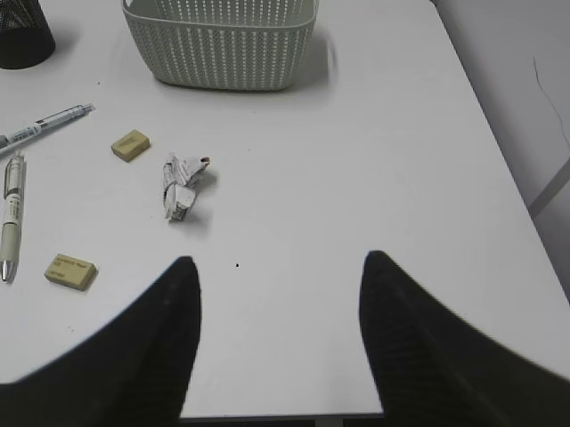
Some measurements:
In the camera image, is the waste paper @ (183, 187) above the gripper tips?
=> Yes.
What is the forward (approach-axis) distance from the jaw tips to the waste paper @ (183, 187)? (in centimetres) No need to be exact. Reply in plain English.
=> Along the gripper's pointing direction, the waste paper @ (183, 187) lies ahead of the fingertips by 26 cm.
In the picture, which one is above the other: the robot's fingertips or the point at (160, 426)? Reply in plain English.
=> In the picture, the robot's fingertips are above the point at (160, 426).
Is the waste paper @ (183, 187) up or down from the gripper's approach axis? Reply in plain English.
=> For pointing at the waste paper @ (183, 187), the required vertical shift in the tool frame is down.
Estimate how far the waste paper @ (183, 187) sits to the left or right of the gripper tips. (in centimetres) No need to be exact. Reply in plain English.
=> The arm's lateral step to align the jaws with the waste paper @ (183, 187) is 8 cm left.
